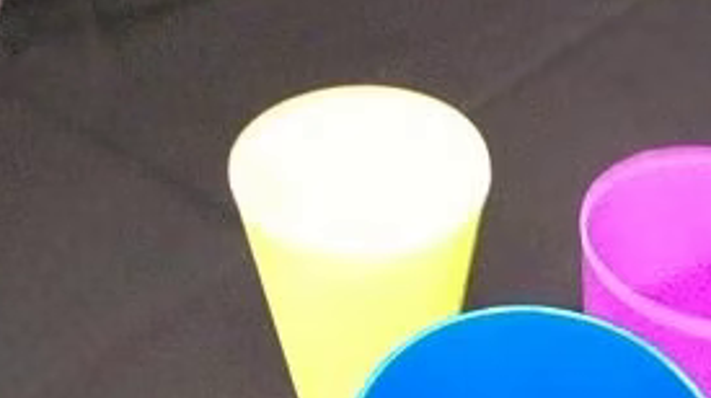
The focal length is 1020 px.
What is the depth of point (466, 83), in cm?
43.0
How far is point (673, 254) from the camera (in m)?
0.27
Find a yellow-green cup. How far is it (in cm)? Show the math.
Location: (358, 182)
Endpoints: (263, 281), (482, 211)
Size in pixels = √((482 - 263)² + (281 - 211)²) = 230 px
True size ≈ 5.7 cm
Distance = focal length × true size / size in pixels = 1020 × 5.7 / 230 = 25.3 cm
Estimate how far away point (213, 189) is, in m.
0.37
